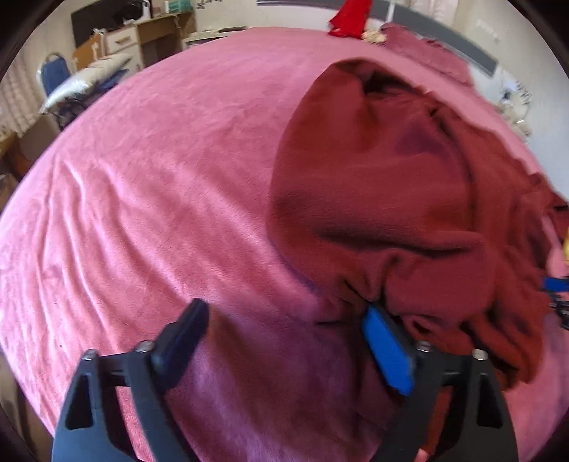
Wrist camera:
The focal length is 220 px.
In camera coordinates, the spot at x=354, y=261 has a depth of 11 centimeters.
The spot at x=388, y=372 appears at a camera distance of 7 centimeters.
The vector from the spot at x=200, y=415 to the spot at x=387, y=345 has a length of 10 centimeters.
Seen from the camera, of the spot at x=387, y=345 and the spot at x=315, y=262 the further one is the spot at x=315, y=262.
From the viewpoint of this photo, the spot at x=310, y=257 is 11 centimeters away.
The 3D distance between the spot at x=310, y=257 and the spot at x=354, y=261 comes to 2 centimeters.
